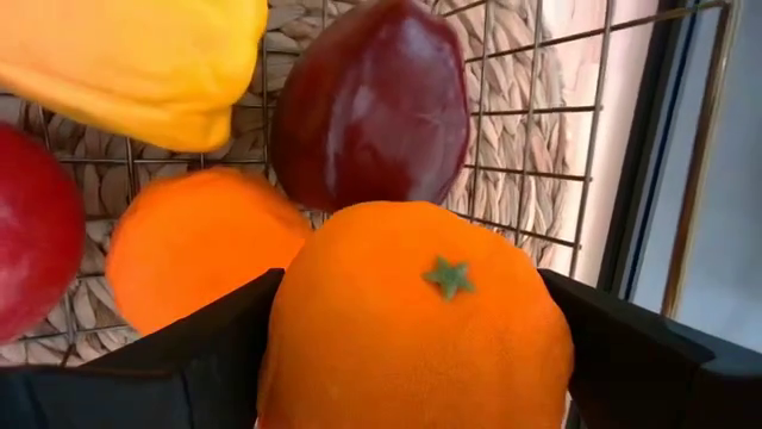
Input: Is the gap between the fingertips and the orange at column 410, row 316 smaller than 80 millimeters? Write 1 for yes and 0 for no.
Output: 1
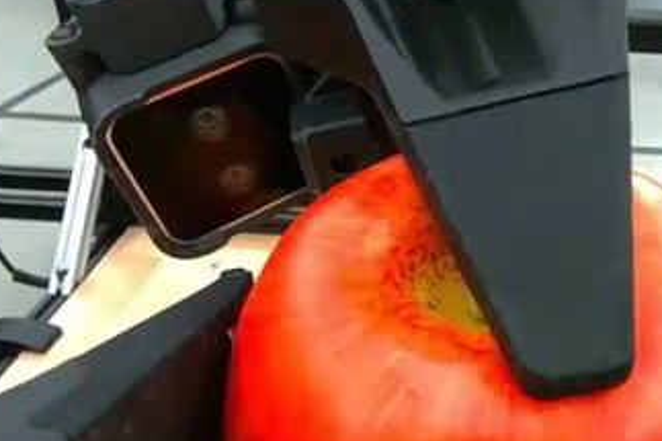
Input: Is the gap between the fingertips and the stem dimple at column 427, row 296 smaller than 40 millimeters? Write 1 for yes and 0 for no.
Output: 1
